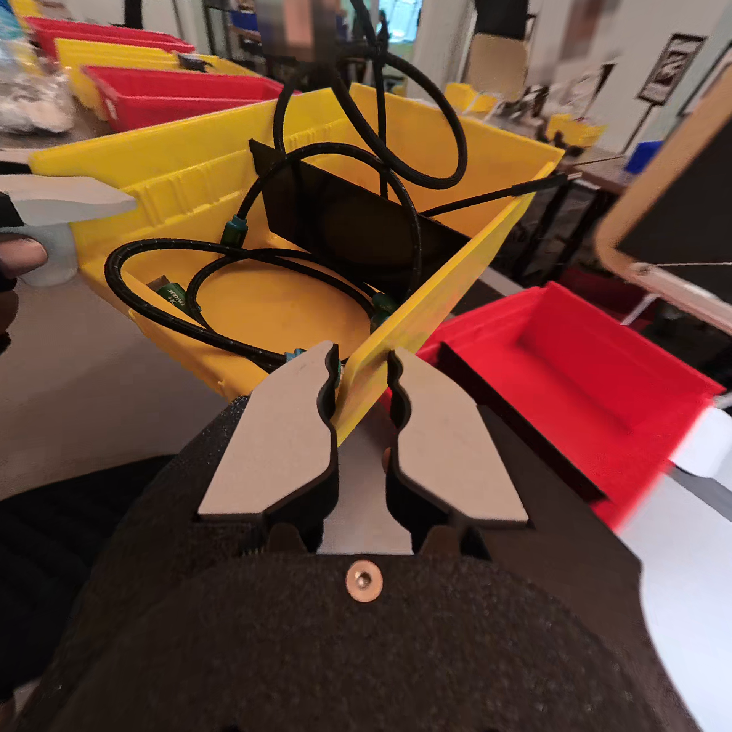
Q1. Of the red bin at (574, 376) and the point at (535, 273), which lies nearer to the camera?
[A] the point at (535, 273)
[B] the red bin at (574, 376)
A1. B

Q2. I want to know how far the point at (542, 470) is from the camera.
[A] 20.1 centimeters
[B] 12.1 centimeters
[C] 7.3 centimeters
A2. C

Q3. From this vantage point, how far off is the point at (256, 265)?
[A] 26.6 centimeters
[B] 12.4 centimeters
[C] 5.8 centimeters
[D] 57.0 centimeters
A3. A

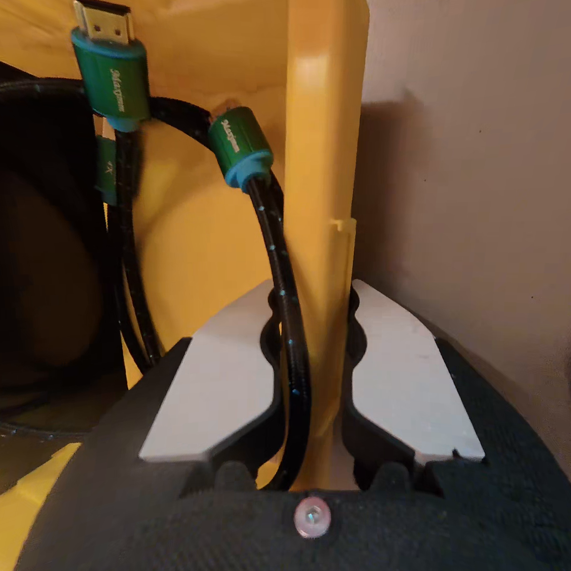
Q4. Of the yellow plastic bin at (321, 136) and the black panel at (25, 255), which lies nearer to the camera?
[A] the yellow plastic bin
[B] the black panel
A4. A

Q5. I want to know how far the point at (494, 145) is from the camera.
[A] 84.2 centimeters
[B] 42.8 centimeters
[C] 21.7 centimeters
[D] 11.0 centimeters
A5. D

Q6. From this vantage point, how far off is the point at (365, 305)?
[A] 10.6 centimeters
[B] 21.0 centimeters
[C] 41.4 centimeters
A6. A

